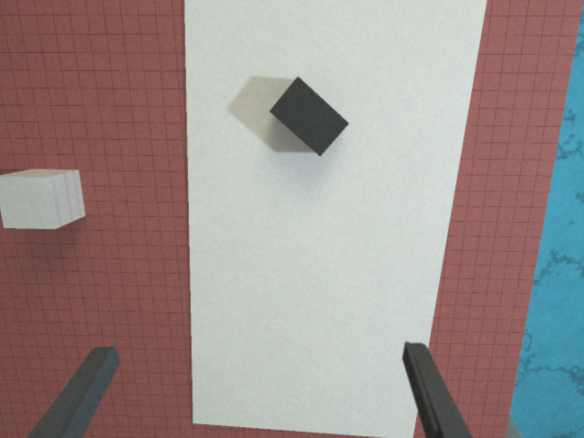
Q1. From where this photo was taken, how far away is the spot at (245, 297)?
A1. 32.8 cm

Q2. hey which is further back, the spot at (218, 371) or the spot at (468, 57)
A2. The spot at (218, 371)

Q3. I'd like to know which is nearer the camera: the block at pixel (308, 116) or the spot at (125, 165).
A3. The block at pixel (308, 116)

